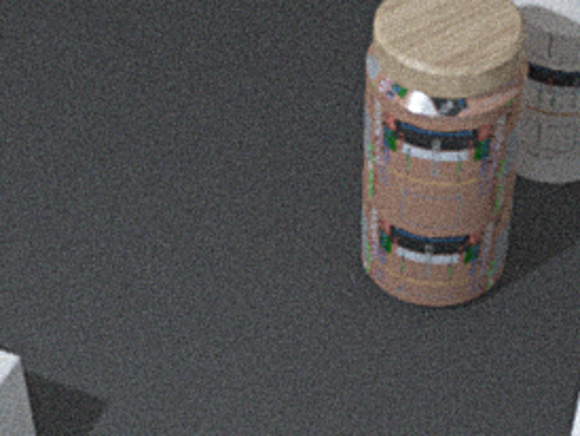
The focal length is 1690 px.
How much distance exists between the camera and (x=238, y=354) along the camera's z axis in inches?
27.19

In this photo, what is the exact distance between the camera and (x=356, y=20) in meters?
0.837

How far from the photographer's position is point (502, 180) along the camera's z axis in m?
0.662

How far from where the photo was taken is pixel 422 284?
0.691 meters
